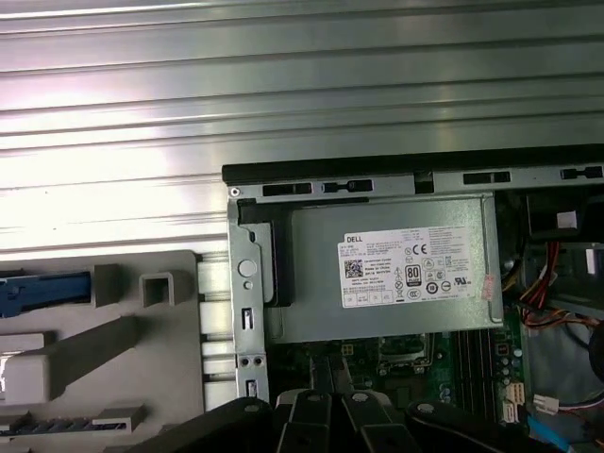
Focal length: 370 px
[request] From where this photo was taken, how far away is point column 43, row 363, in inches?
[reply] It's roughly 8.8 in from the lens.
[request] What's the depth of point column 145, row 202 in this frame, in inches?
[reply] About 14.7 in.
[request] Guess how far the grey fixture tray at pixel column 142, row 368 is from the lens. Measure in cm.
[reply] Roughly 36.2 cm.
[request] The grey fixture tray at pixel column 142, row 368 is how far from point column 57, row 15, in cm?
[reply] The distance is about 36.9 cm.
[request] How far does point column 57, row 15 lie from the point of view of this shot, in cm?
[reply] 38.0 cm.
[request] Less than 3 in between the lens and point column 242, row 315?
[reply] No
